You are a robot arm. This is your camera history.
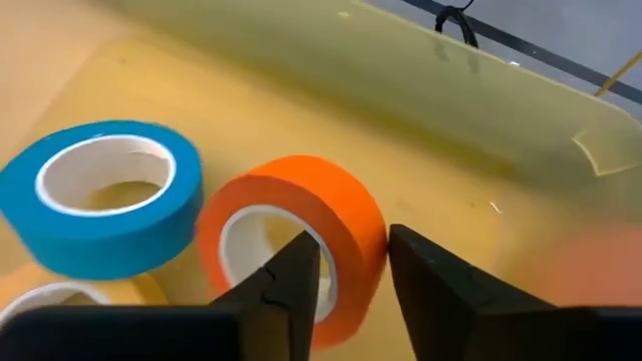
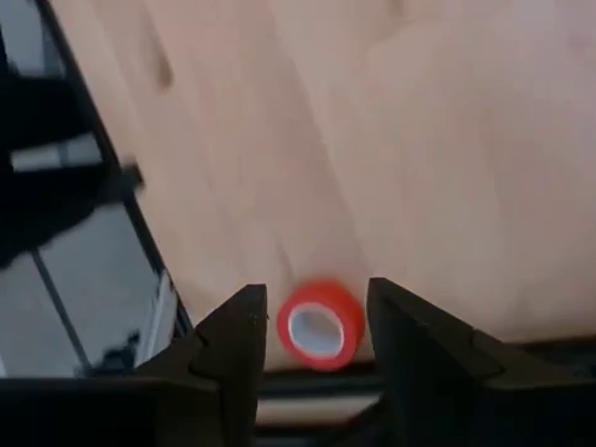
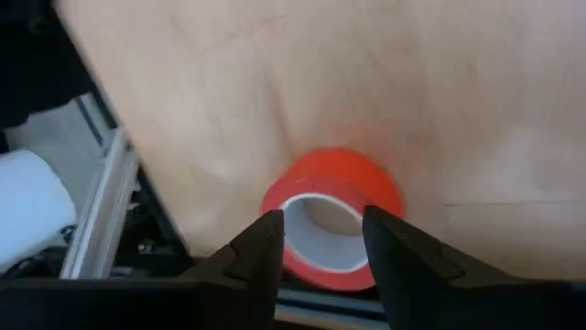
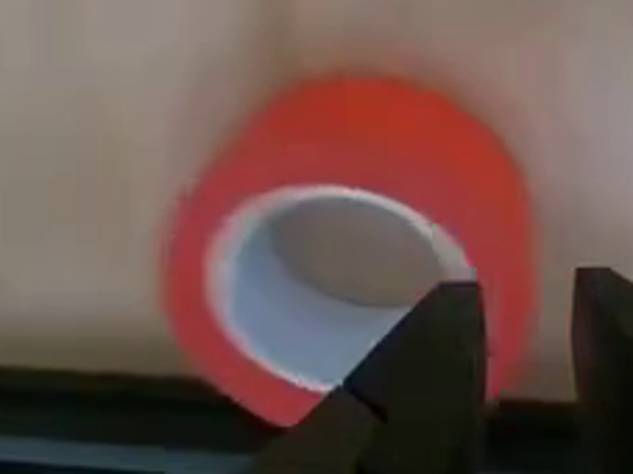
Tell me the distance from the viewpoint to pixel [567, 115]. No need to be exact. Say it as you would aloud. Fifteen centimetres.
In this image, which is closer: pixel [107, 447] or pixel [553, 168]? Pixel [553, 168].
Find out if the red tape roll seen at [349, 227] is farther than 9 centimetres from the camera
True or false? True.
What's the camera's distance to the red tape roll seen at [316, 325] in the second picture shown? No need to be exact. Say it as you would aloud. Twenty-nine centimetres.
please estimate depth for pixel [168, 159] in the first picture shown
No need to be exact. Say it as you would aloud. Thirteen centimetres.
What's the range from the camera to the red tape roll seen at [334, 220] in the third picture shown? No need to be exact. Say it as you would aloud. Fifteen centimetres.
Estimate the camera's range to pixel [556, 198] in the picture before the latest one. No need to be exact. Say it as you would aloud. Ten centimetres.
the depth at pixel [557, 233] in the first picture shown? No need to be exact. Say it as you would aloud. Fifteen centimetres.
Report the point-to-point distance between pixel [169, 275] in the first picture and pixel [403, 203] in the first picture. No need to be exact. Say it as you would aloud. Eleven centimetres.
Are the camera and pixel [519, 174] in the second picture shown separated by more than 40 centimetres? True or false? False.
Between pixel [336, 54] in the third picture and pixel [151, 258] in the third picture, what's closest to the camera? Pixel [336, 54] in the third picture.
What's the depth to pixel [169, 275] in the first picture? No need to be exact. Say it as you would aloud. Fourteen centimetres.
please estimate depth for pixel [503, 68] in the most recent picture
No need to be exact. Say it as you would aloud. Fourteen centimetres.
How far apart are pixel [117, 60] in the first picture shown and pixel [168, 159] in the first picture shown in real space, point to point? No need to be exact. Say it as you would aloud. Nine centimetres.
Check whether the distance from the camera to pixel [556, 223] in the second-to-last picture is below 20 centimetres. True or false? True.
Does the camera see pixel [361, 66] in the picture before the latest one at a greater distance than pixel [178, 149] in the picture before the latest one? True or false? False.
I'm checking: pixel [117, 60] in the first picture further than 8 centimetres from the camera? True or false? True.
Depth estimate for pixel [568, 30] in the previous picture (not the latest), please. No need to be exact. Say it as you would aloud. Eight centimetres.
